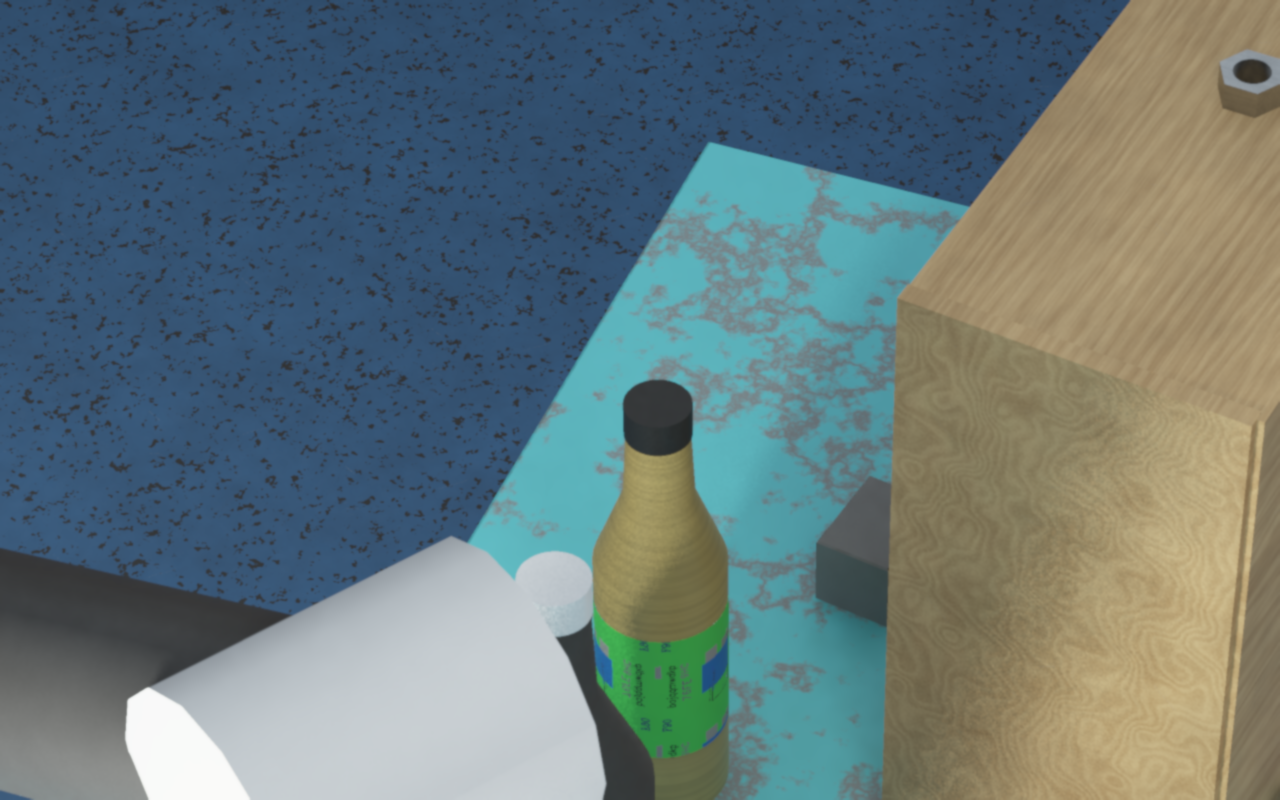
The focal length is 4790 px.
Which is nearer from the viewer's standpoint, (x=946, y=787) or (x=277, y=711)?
(x=277, y=711)

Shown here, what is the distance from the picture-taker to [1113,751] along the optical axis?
2049 millimetres

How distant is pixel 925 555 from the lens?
6.668 feet

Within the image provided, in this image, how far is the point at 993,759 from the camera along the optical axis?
2094 millimetres

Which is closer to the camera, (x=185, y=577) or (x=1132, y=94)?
(x=1132, y=94)

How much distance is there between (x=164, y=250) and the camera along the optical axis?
11.709 ft

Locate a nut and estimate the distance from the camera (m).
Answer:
(1249, 83), 2.038 m

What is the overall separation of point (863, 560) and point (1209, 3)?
0.330 m

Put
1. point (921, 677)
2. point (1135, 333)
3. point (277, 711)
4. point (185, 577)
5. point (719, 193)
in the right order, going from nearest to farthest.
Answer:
1. point (277, 711)
2. point (1135, 333)
3. point (921, 677)
4. point (719, 193)
5. point (185, 577)

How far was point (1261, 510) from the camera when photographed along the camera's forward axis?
192.9cm

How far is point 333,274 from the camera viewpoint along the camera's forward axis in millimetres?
3547

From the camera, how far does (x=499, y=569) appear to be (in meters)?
1.534

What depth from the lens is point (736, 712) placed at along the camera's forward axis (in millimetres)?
2227

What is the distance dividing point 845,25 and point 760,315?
135.2 cm

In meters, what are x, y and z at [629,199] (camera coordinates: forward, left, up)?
(3.603, 0.008, 0.151)

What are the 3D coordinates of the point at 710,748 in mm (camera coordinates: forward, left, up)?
(2162, -32, -157)

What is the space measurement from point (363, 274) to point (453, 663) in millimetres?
2049

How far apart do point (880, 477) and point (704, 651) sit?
252mm
